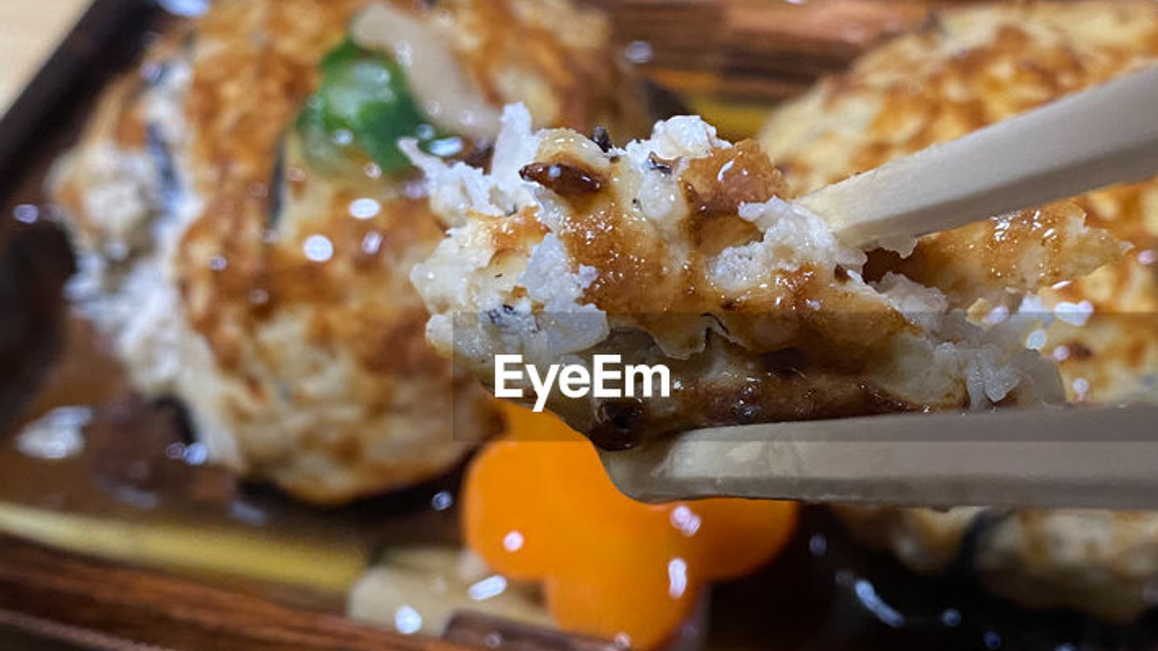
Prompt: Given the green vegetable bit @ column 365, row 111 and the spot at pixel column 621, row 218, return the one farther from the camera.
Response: The green vegetable bit @ column 365, row 111.

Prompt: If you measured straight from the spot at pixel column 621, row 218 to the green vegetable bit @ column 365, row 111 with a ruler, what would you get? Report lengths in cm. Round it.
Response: 7 centimetres.

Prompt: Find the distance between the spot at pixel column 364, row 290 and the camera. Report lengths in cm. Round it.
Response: 16 centimetres.

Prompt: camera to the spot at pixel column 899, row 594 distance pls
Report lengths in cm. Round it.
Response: 16 centimetres.

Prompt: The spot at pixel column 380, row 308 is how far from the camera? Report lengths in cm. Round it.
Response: 16 centimetres.

